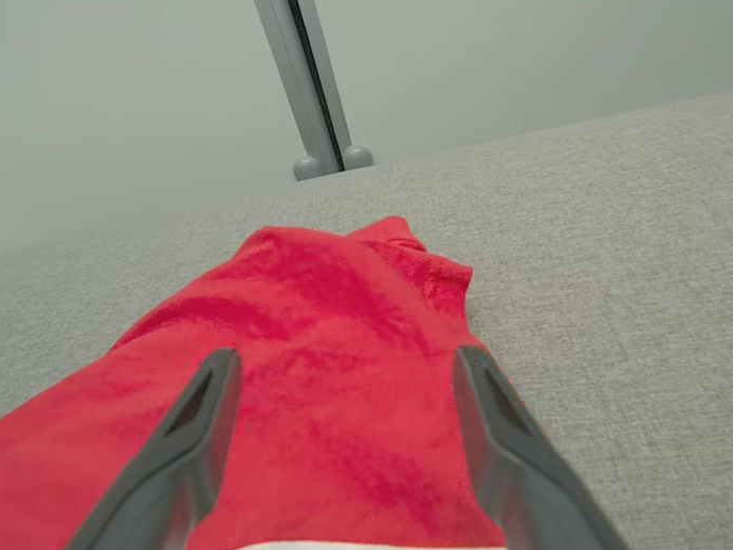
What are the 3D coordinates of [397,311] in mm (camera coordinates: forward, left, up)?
(186, -11, -13)

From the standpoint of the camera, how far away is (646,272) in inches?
9.01

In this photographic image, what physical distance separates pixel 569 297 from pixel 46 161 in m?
0.755

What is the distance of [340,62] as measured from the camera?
0.636 metres

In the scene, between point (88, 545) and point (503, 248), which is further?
point (503, 248)

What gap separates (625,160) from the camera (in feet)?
1.007

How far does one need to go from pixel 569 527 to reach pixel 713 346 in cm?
15.5

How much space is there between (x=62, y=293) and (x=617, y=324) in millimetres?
320

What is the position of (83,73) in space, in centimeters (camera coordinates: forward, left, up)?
(64.5, 36.1, 25.8)

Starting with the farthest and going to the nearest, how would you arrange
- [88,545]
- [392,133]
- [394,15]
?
[392,133], [394,15], [88,545]

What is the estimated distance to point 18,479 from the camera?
161 mm

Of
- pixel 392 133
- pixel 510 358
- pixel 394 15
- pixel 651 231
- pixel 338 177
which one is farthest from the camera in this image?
pixel 392 133

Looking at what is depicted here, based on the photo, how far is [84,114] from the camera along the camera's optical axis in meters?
0.678

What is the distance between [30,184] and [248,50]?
1.309 feet

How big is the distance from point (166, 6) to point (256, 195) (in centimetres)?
36.0

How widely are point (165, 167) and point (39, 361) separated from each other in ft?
1.653

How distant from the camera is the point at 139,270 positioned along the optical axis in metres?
0.333

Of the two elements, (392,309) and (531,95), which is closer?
(392,309)

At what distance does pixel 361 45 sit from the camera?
62.4cm

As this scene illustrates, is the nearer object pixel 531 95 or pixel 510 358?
pixel 510 358

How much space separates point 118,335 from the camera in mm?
276

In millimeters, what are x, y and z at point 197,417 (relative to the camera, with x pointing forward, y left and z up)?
(81, 27, -22)

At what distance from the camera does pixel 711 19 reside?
0.594 m
